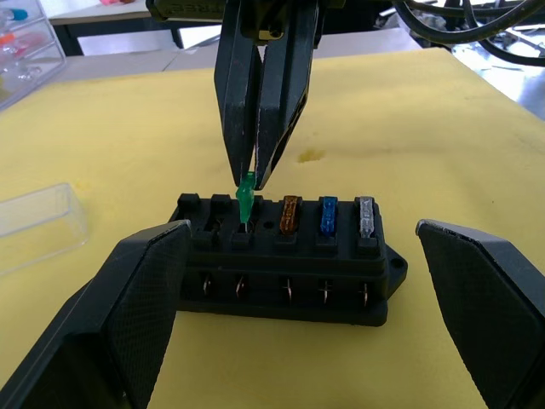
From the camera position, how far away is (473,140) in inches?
9.10

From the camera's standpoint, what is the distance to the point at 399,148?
231mm

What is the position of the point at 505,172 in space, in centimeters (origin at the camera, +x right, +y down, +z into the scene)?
(14.3, -1.8, 19.8)

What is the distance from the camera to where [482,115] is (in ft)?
0.85

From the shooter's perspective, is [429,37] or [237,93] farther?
[429,37]

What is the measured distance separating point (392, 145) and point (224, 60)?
0.517 feet

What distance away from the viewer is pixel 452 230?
85 mm

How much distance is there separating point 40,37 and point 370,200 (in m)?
0.64

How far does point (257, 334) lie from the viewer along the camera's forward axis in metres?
0.13

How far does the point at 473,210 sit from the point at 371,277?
0.09 meters

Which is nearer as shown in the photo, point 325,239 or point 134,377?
point 134,377

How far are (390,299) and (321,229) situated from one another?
44mm

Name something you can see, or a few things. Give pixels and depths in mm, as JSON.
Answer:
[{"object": "black fuse box", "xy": [281, 255], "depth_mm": 126}, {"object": "orange fuse", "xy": [291, 214], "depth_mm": 135}]

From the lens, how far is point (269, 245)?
130mm

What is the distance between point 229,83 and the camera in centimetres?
11.3

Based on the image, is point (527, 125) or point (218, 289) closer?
point (218, 289)

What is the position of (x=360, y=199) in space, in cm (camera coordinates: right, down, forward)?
(3.8, -0.1, 14.0)

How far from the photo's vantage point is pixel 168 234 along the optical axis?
0.08 metres
